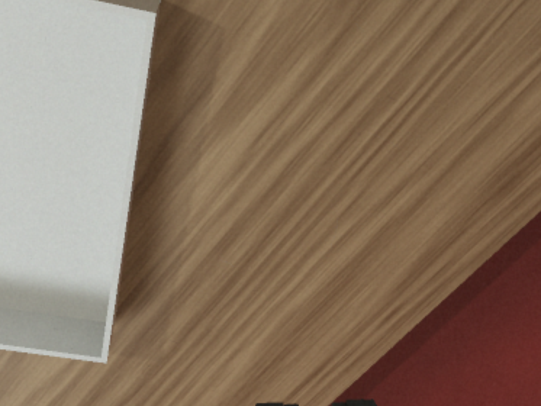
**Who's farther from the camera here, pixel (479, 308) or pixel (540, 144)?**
pixel (479, 308)

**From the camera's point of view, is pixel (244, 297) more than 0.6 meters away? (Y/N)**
N

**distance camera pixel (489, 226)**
roughly 0.471 meters

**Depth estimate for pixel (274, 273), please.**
roughly 0.474 meters

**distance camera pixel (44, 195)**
roughly 0.432 meters

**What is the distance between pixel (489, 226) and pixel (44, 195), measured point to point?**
roughly 0.296 meters

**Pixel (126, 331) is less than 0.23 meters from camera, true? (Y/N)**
N

